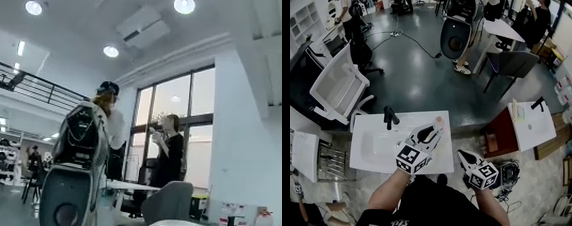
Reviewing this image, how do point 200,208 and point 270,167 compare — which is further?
point 200,208

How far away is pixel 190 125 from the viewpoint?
15.397 ft

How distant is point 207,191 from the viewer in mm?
3431

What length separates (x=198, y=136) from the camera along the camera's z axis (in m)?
4.385

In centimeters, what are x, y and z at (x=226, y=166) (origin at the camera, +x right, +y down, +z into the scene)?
(190.5, 113.5, 316.5)

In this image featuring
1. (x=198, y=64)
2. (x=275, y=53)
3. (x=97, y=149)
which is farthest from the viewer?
(x=198, y=64)

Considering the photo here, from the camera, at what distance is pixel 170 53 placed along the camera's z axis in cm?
520.4

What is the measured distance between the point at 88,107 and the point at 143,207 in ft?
2.437

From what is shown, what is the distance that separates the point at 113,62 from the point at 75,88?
6.119ft

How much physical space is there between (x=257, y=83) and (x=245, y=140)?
1.534 m

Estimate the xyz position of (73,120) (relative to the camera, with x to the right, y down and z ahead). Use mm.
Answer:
(-461, 37, 1105)

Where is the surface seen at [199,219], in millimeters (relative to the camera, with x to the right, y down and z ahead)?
(1218, 2231, 2796)

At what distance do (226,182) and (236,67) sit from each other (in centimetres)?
296.3

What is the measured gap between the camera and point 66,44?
241.48 inches

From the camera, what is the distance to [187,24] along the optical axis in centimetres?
462.2

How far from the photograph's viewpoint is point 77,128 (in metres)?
1.087

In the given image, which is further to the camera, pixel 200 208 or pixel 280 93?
pixel 200 208

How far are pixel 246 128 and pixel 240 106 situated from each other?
56.8cm

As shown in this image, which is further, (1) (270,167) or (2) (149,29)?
(2) (149,29)

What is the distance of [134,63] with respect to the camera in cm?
669.3

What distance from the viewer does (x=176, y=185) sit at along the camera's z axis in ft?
3.016

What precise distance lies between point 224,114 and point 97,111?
3457mm

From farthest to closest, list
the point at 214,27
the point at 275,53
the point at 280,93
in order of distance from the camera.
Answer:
1. the point at 214,27
2. the point at 280,93
3. the point at 275,53
